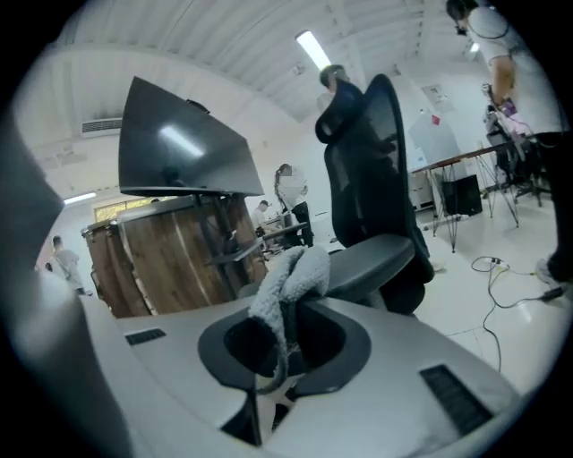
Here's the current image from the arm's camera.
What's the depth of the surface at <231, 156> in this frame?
Roughly 102.6 cm.
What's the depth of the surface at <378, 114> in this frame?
Roughly 26.7 cm.
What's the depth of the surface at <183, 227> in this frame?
Roughly 81.2 cm.
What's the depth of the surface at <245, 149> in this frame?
Roughly 131.9 cm.
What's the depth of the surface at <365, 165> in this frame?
Roughly 37.5 cm.
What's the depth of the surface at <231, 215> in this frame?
Roughly 109.7 cm.
